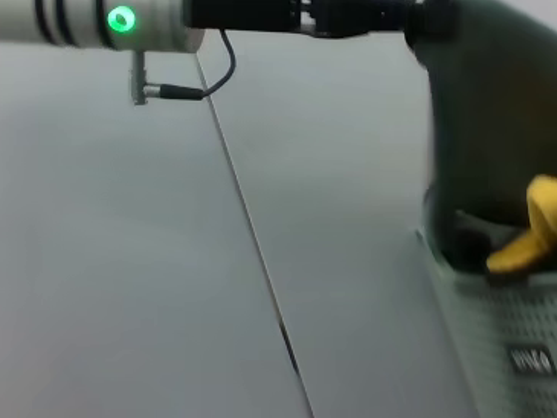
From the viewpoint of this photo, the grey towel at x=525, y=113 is 21 inches away.
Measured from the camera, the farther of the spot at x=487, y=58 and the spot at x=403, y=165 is the spot at x=403, y=165.
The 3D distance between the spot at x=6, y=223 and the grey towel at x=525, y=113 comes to 15 inches.
